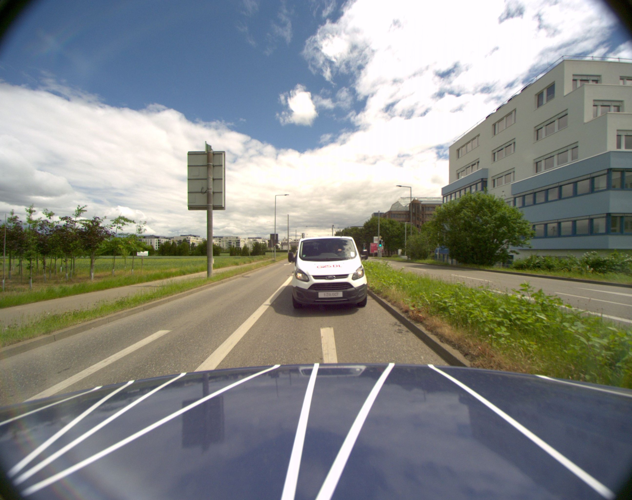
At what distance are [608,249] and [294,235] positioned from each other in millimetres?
50372

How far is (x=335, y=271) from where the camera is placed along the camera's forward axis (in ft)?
17.5

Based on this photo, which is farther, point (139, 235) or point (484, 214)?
point (139, 235)

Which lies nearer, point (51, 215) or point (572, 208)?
point (51, 215)

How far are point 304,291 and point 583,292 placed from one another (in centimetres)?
1038

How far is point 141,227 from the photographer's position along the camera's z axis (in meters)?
19.4

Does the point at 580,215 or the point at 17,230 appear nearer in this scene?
the point at 17,230

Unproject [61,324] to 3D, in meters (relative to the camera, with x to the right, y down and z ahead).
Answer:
(-5.65, 1.58, 4.91)

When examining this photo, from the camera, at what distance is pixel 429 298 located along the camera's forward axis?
5408 millimetres

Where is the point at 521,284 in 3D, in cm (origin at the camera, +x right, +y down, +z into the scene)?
(913, 144, 994)

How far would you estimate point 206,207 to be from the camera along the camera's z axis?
12765mm

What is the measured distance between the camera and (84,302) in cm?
1004

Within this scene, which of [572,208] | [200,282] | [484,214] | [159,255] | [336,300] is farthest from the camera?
[159,255]

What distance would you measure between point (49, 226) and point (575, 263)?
3846cm

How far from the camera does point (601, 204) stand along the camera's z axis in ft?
61.1

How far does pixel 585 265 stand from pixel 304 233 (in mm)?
49399

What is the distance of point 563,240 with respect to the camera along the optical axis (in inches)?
846

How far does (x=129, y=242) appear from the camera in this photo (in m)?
18.3

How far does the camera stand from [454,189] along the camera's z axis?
38.5 m

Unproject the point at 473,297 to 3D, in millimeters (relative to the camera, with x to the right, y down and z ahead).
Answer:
(3148, 901, 4464)

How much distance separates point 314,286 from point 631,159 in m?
30.0

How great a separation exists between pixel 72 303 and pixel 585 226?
39.6 m

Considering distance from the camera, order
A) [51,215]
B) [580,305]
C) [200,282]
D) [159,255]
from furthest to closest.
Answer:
[159,255]
[51,215]
[200,282]
[580,305]
